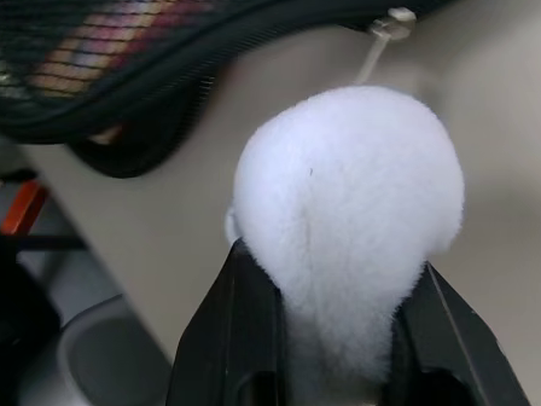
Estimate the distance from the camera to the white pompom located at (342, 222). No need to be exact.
0.07 meters

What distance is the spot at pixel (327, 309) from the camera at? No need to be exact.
0.07 meters

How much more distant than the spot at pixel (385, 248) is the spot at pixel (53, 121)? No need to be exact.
0.08 meters

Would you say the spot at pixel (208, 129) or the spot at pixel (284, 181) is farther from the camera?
the spot at pixel (208, 129)

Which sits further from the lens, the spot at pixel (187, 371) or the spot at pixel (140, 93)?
the spot at pixel (140, 93)

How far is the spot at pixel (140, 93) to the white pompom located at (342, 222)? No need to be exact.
0.10 meters

